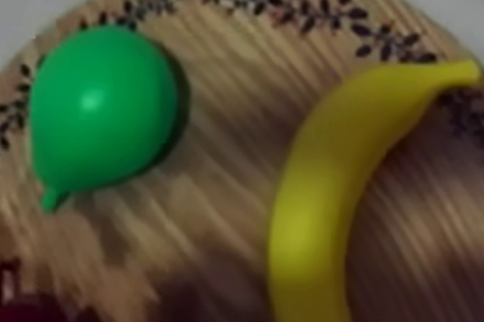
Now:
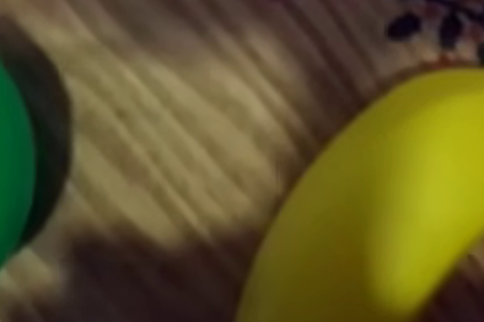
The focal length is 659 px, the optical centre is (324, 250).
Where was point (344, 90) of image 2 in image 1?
[334, 82]
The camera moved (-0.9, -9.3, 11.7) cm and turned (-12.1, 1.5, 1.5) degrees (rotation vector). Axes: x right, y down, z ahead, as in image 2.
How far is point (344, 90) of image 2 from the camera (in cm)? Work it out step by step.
In image 1: (334, 82)
Lens distortion: small
Without the rotation = (334, 82) rotated by (12.1, -1.5, -1.5) degrees = (310, -77)
Disparity in y = -77 − 90 = -167 px
Pixels from centre = -77 − 250 = -327 px
Depth = (focal length × move down − pixels from centre × move ahead) / disparity = (659 × (-9.3) − (-327) × 11.7) / (-167) = (-6128.7 − (-3825.9)) / (-167) = -2302.8 / (-167) = 13.8 cm
